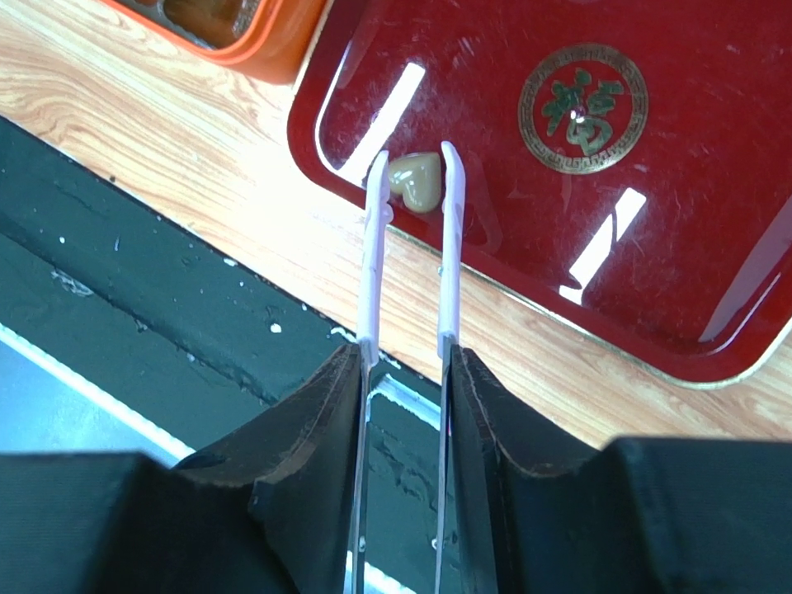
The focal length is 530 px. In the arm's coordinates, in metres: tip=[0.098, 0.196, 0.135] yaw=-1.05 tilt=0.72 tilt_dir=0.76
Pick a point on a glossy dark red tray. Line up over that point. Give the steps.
Glossy dark red tray: at (690, 137)
Spot straight below the gripper: (455, 285)
Gap right in the image: about 0.102 m
Gap up in the image: about 0.068 m
Image right, in the arm's axes = (cos(yaw), sin(yaw)) = (cos(-1.05), sin(-1.05)) = (0.498, -0.867)
Image up, in the arm's axes = (-sin(yaw), cos(yaw)) = (0.867, 0.498)
Move = gap right * image right + gap up * image up = 0.102 * (0.498, -0.867) + 0.068 * (0.867, 0.498) = (0.110, -0.055) m
Goal = tip + move = (0.098, 0.196) + (0.110, -0.055) = (0.208, 0.141) m
Length of the move = sqrt(0.110^2 + (-0.055)^2) = 0.123 m
Lined up before the move (within 0.02 m)? 0.123 >= 0.02, so no
